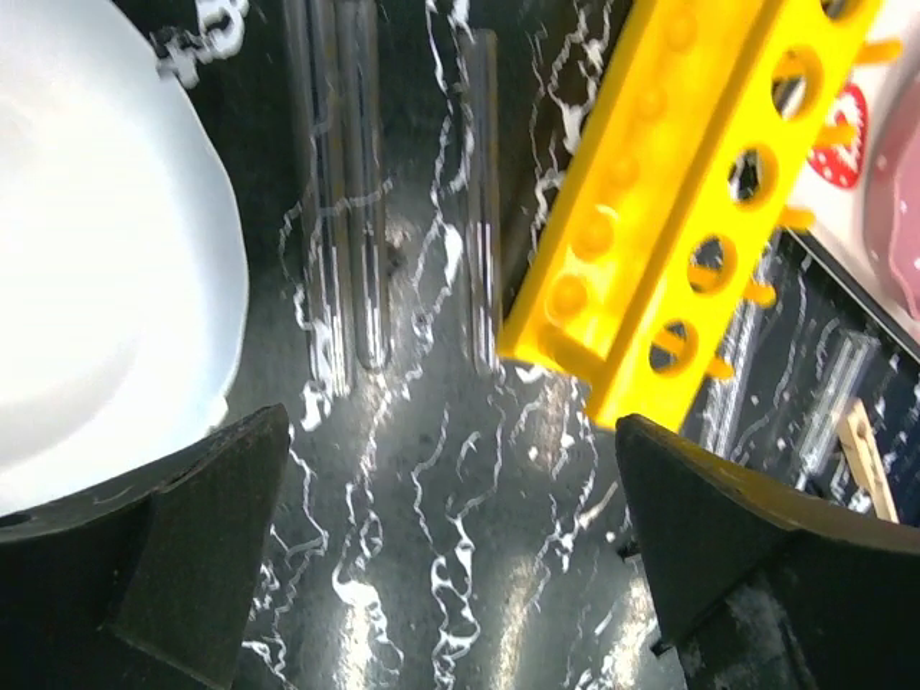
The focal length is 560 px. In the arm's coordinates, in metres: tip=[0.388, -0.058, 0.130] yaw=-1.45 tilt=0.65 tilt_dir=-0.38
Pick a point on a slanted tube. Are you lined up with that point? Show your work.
Slanted tube: at (368, 166)
Going straight down, the gripper lands at: (368, 318)
Offset right in the image ≈ 0.002 m
Offset up in the image ≈ 0.065 m
Image right, in the arm's axes = (cos(yaw), sin(yaw)) = (cos(-1.45), sin(-1.45)) = (0.121, -0.993)
Image up, in the arm's axes = (-sin(yaw), cos(yaw)) = (0.993, 0.121)
Move = offset right × image right + offset up × image up = 0.002 × (0.121, -0.993) + 0.065 × (0.993, 0.121) = (0.065, 0.006) m
New position = tip + move = (0.388, -0.058) + (0.065, 0.006) = (0.453, -0.052) m
Length of the move = √(0.065² + 0.006²) = 0.065 m
Lined up (within 0.02 m)? 0.065 ≥ 0.02, so no
